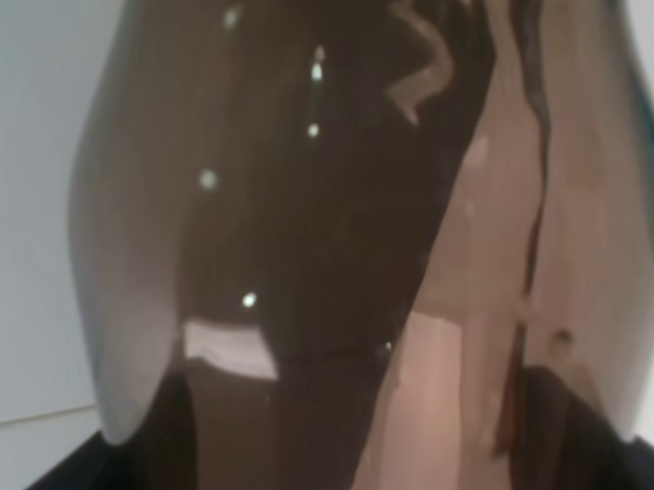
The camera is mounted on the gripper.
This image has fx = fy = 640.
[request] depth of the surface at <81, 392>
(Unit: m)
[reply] Roughly 0.42 m.
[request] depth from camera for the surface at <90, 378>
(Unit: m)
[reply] Roughly 0.41 m.
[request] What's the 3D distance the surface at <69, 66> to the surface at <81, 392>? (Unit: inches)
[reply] Roughly 8 in.
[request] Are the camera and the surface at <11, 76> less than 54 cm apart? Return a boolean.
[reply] True
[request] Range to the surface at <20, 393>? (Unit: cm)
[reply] Roughly 39 cm.
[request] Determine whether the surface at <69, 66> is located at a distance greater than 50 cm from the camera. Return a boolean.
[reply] False
